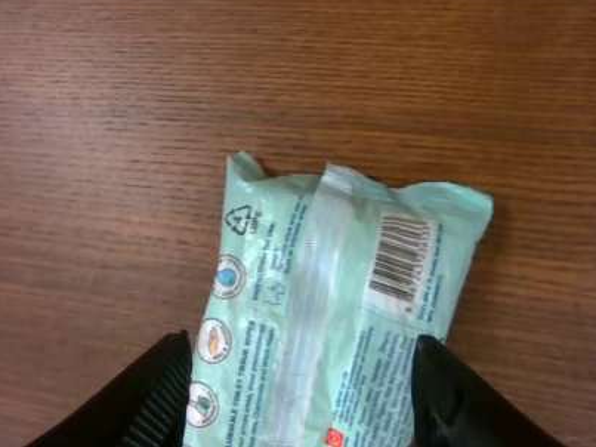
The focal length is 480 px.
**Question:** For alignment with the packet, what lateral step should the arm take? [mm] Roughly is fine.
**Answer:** 12 mm to the right

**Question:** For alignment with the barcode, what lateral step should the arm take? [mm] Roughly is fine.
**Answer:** 28 mm to the right

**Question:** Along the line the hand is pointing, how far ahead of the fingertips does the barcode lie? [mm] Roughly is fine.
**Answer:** 41 mm

